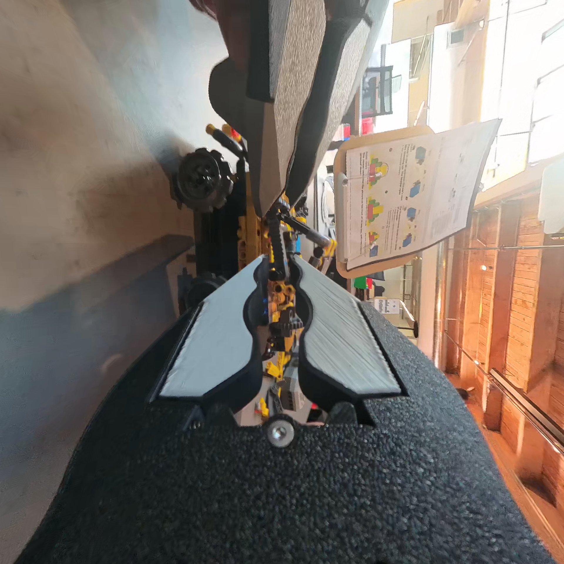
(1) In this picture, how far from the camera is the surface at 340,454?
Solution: 48 millimeters
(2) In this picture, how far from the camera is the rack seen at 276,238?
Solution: 159 millimeters
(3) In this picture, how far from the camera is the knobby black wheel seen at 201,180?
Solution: 149 millimeters
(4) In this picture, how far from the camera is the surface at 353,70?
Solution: 129 millimeters
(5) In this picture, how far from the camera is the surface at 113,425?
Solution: 56 millimeters
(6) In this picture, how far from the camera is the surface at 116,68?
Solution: 119 millimeters
